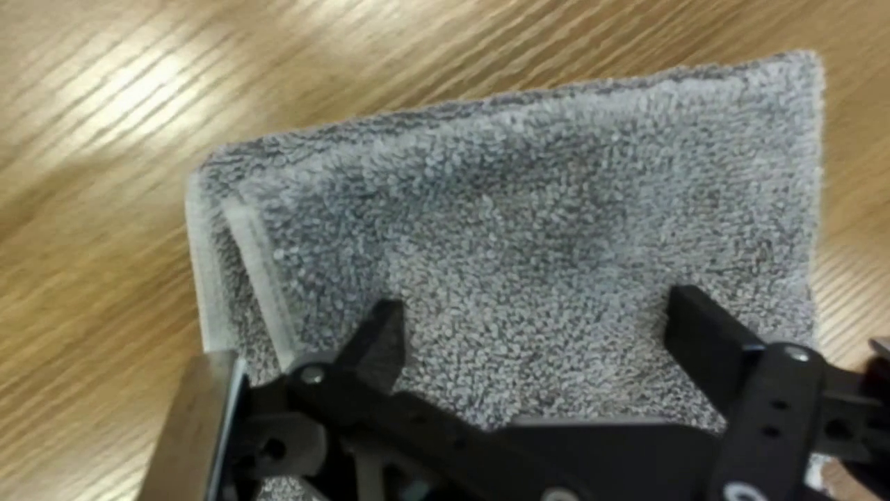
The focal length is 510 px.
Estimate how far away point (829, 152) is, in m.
0.18
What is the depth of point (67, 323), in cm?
14.6
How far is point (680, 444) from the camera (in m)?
0.09
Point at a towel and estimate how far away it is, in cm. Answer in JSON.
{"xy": [520, 209], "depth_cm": 15.3}
